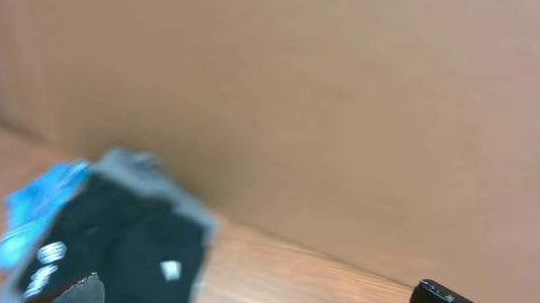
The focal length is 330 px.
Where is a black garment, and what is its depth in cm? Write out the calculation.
Pixel: (121, 231)
Endpoints: (53, 225), (189, 295)
Span in the image = sqrt((189 - 53)^2 + (295 - 225)^2) = 153 px
Physical span: about 21.4 cm
Distance from the camera = focal length * physical span / span in the image = 330 * 21.4 / 153 = 46.2 cm
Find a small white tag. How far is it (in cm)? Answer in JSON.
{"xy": [170, 266], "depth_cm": 48.6}
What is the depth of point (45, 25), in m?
0.451
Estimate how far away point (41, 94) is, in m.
0.547
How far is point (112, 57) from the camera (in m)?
0.466
